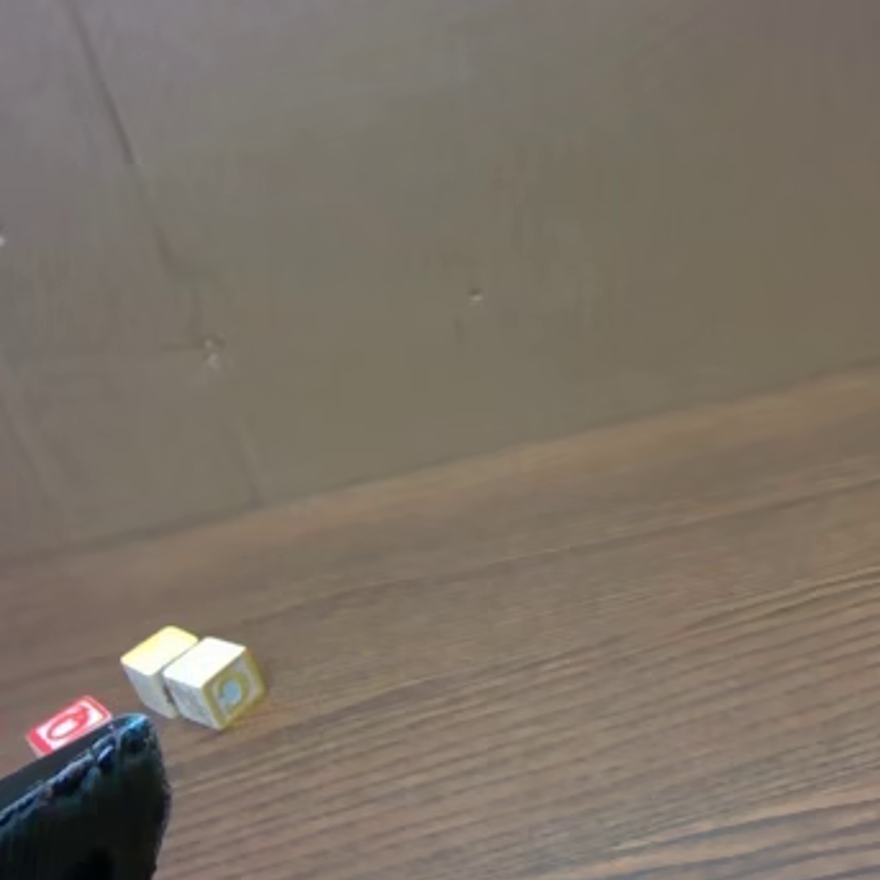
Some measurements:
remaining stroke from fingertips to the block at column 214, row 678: 24 centimetres.
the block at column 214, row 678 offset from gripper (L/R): Left 17 centimetres.
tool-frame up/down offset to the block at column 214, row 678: Down 19 centimetres.
